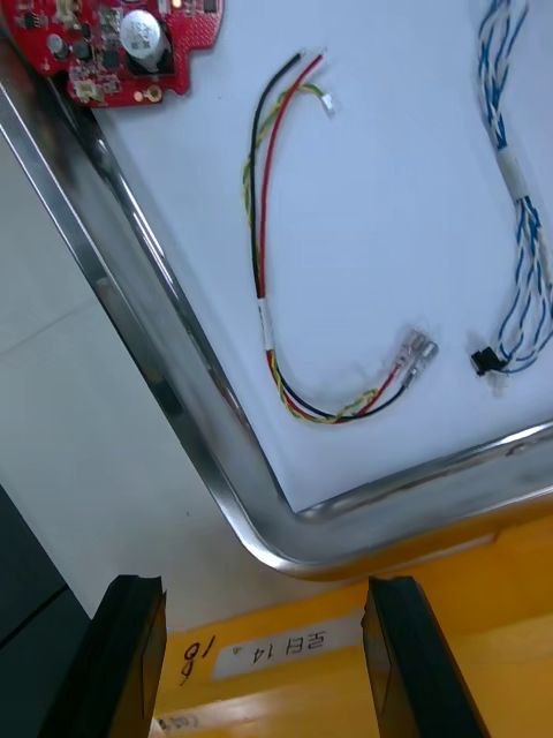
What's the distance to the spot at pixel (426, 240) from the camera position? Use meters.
approx. 0.187 meters
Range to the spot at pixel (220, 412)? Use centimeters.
approx. 21.0 centimeters
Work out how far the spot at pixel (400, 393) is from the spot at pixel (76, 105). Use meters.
approx. 0.189 meters
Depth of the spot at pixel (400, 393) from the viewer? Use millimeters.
approx. 205 millimeters
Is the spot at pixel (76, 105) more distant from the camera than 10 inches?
no
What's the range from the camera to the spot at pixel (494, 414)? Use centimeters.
approx. 20.0 centimeters
